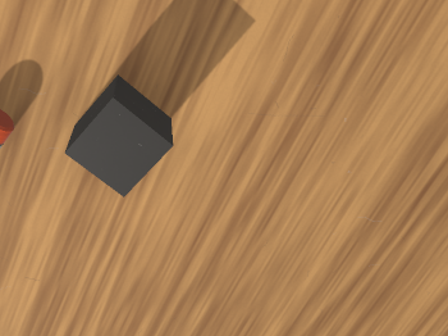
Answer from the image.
Question: pointing line of jaws within 0.05 metres of the block at (x=121, y=136)
1. Yes 2. No
Answer: 1. Yes

Question: Tell me the distance from the viewpoint to the block at (x=121, y=136).
1. 0.386 metres 2. 0.190 metres
Answer: 2. 0.190 metres

